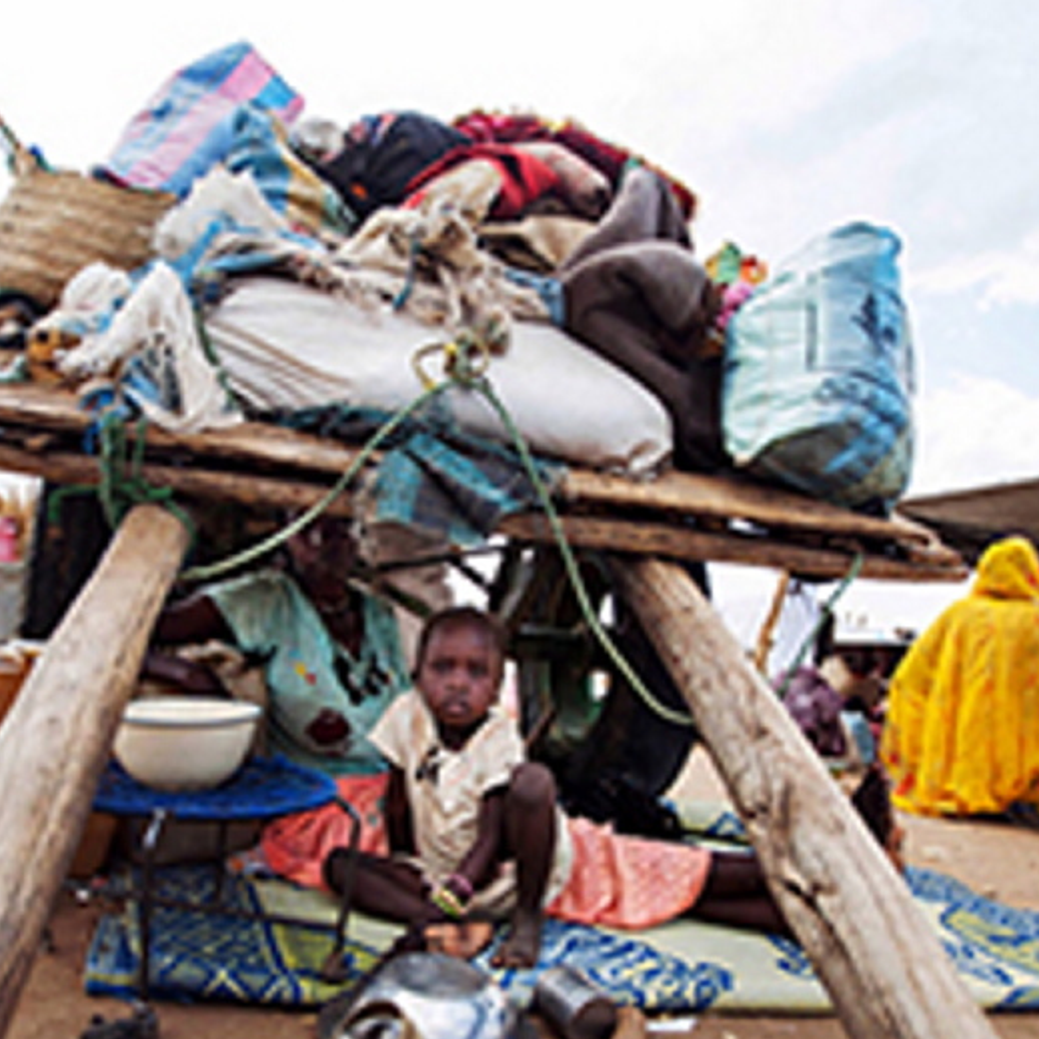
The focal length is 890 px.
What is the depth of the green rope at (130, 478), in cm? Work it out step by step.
Edges: (130, 419), (191, 536)
Real size ≈ 31.0 cm
Size in pixels = √((191 − 130)² + (536 − 419)²) = 132 px
Depth = focal length × real size ÷ size in pixels = 890 × 31.0 ÷ 132 = 209.0 cm
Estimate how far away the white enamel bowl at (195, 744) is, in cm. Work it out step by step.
Edges: (113, 741), (252, 747)
Real size ≈ 34.4 cm
Size in pixels = √((252 − 113)² + (747 − 741)²) = 139 px
Depth = focal length × real size ÷ size in pixels = 890 × 34.4 ÷ 139 = 220.3 cm
